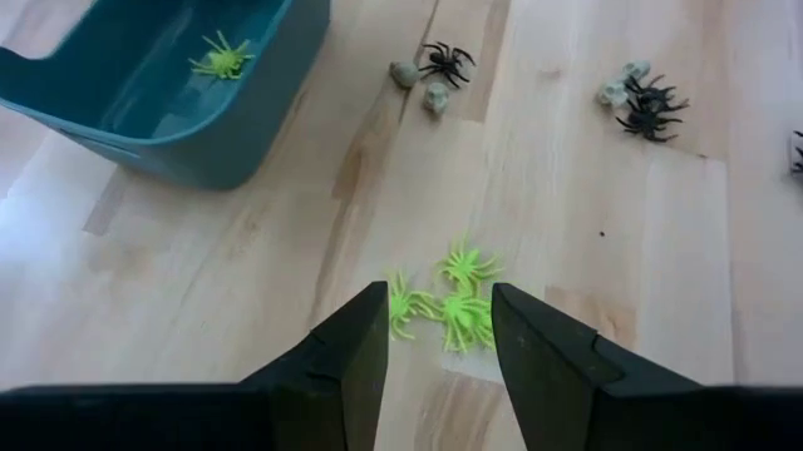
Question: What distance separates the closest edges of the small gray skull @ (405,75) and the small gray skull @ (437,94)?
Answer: approximately 11 millimetres

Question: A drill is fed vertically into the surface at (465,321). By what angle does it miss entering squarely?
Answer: approximately 3°

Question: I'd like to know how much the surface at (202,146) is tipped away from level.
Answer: approximately 78°

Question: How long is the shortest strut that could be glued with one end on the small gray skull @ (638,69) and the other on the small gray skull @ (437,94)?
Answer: approximately 105 millimetres

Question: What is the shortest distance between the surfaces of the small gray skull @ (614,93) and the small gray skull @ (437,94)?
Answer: approximately 86 millimetres

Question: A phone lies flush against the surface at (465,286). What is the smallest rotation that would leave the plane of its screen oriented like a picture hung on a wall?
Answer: approximately 90°

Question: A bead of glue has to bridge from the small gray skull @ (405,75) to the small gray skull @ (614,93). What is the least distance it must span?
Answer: approximately 100 millimetres

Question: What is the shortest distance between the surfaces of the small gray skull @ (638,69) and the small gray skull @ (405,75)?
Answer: approximately 117 millimetres

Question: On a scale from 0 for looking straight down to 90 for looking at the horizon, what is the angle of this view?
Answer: approximately 21°

